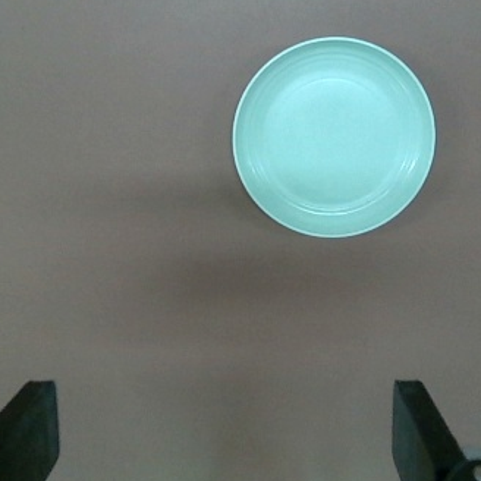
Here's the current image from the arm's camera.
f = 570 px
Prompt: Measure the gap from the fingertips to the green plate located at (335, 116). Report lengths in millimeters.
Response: Close to 433 mm.

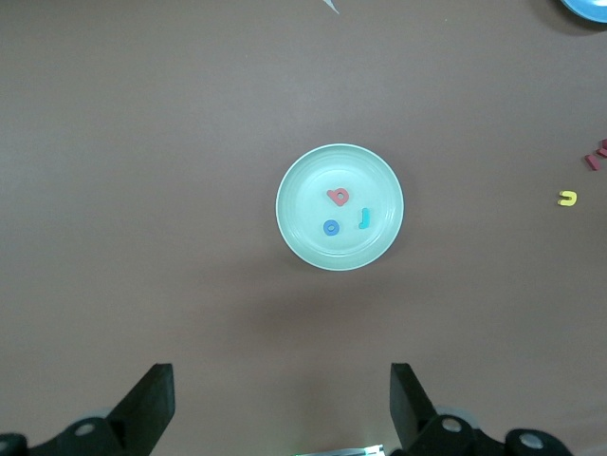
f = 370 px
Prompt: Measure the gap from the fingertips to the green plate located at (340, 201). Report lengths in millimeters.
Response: Close to 441 mm.

